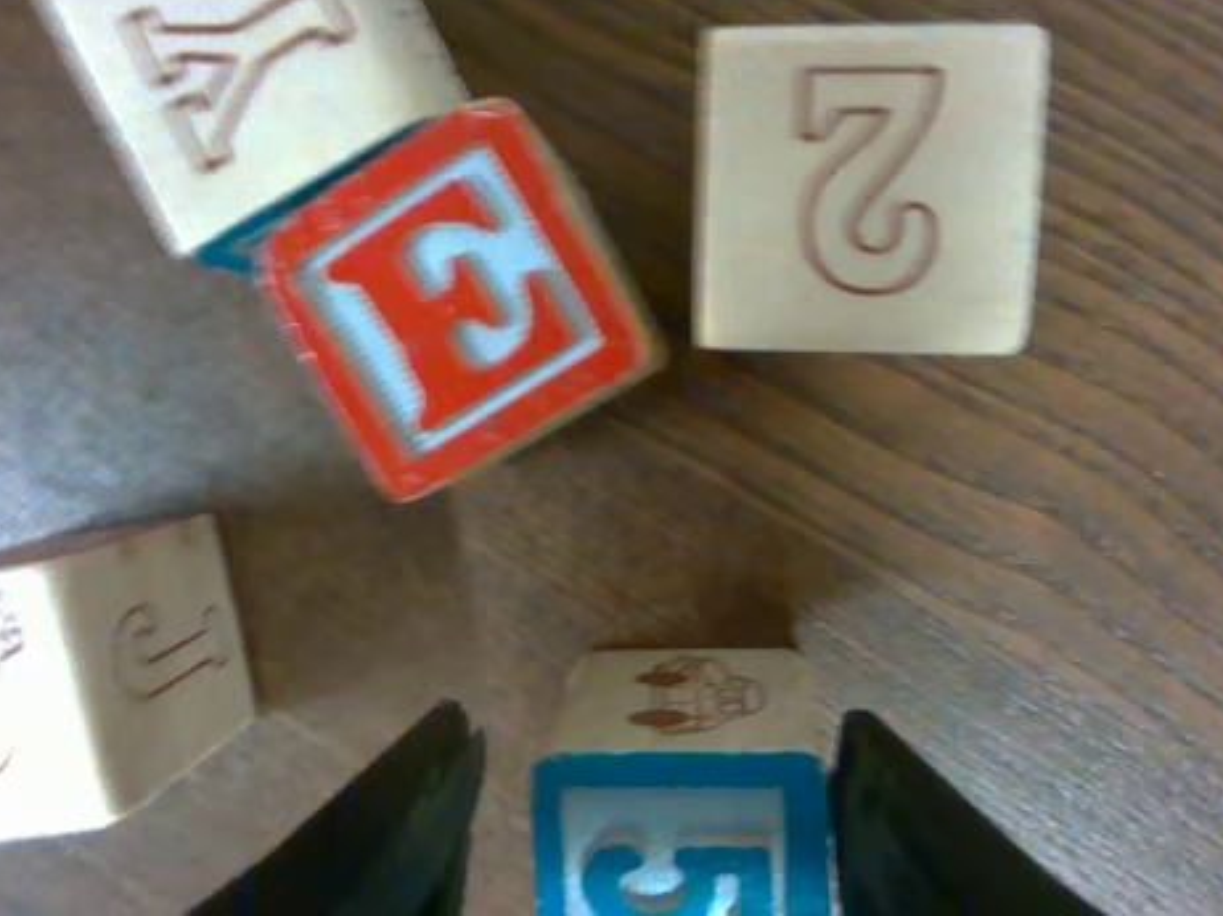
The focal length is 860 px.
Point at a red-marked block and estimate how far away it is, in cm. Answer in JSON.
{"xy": [453, 303], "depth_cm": 8.3}
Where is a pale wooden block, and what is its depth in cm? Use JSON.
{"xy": [872, 123], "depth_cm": 7.7}
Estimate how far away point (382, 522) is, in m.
0.118
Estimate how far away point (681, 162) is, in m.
0.109
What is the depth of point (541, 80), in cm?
11.0
